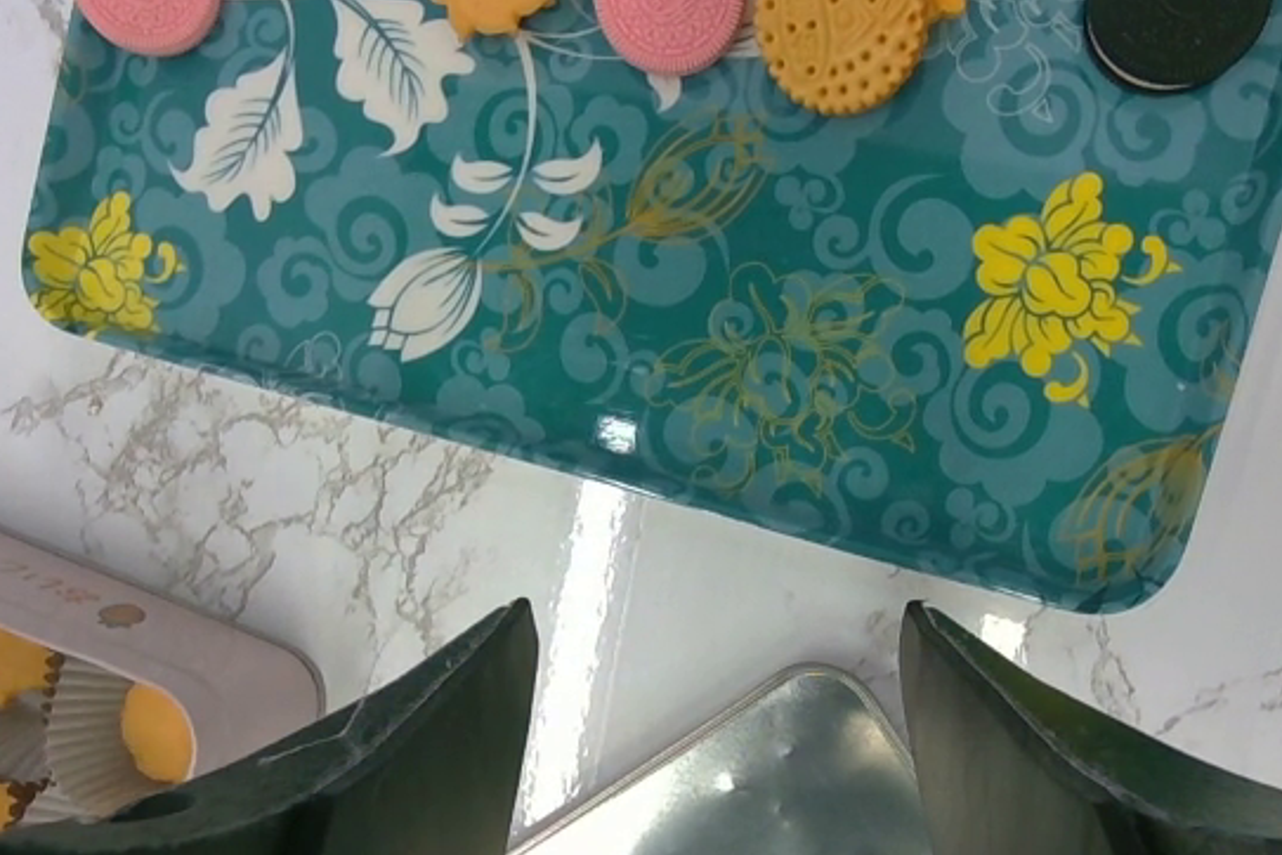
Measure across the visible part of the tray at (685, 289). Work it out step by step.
Real size ≈ 33.2 cm
Opposite edges: (222, 22), (1262, 283)
Size in the image = √((1262 − 222)² + (283 − 22)²) = 1072 px
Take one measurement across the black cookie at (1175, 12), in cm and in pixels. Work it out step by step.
Real size ≈ 4.6 cm
Opposite edges: (1087, 12), (1269, 12)
Size in the image = 1269 − 1087 = 182 px
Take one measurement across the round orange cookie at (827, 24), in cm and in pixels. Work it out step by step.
Real size ≈ 4.7 cm
Opposite edges: (756, 24), (926, 24)
Size in the image = 926 − 756 = 170 px
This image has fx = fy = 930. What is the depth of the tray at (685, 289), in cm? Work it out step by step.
Depth = focal length × real size / size in the image = 930 × 33.2 / 1072 = 28.8 cm
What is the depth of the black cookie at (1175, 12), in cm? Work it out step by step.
Depth = focal length × real size / size in the image = 930 × 4.6 / 182 = 23.5 cm
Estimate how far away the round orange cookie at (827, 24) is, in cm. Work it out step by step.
Depth = focal length × real size / size in the image = 930 × 4.7 / 170 = 25.7 cm
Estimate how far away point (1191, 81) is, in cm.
24.6
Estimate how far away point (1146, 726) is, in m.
0.263
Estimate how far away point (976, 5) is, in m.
0.263
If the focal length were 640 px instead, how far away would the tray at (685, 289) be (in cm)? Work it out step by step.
Depth = focal length × real size / size in the image = 640 × 33.2 / 1072 = 19.8 cm
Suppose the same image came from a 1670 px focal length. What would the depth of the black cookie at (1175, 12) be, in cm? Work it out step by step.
Depth = focal length × real size / size in the image = 1670 × 4.6 / 182 = 42.2 cm
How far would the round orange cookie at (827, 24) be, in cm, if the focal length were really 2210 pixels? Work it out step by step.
Depth = focal length × real size / size in the image = 2210 × 4.7 / 170 = 61.1 cm
